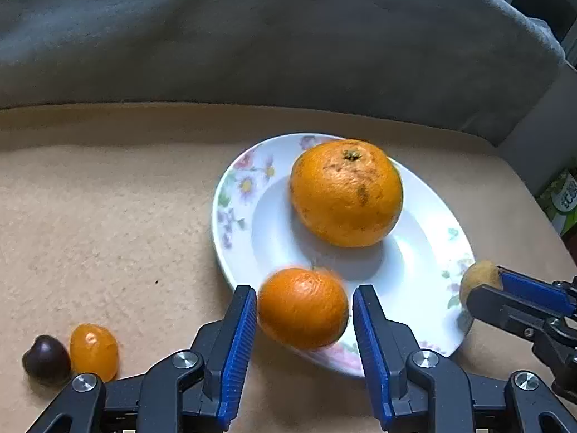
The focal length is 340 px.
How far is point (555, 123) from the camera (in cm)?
46.3
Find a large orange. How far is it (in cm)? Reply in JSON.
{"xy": [345, 193], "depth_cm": 18.9}
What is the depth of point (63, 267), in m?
0.152
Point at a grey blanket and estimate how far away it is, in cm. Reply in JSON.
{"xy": [144, 3], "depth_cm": 16.5}
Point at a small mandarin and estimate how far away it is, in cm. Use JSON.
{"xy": [304, 309], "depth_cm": 11.1}
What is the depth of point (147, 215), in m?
0.193
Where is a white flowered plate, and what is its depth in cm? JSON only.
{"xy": [229, 226], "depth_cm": 18.1}
